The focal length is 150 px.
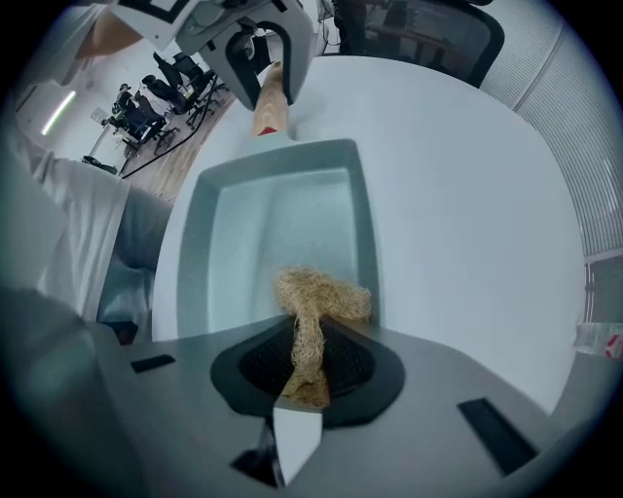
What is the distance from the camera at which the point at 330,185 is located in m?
0.134

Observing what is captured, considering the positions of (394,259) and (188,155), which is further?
(188,155)

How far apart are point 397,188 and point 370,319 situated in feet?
0.401

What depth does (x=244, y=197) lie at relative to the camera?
146 millimetres

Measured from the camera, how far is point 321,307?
11.3cm

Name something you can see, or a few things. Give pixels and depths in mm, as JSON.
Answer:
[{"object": "soft fibre scrubber", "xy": [316, 302], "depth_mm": 113}]

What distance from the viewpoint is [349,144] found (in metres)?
0.107

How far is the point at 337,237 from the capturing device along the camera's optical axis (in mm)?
124

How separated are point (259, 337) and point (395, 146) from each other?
8.36 inches

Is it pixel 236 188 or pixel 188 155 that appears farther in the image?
pixel 188 155

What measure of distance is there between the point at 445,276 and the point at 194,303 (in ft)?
0.753

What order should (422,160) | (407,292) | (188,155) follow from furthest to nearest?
(188,155)
(422,160)
(407,292)

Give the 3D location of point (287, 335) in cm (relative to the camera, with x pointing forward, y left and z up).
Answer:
(8.5, 1.6, -5.7)

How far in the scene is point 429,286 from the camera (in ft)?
0.340

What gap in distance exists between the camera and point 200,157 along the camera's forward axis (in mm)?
192

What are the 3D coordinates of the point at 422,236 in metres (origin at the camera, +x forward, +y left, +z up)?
(0.114, -0.097, 0.008)

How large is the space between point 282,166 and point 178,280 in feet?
0.468

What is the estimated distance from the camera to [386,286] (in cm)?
11.0
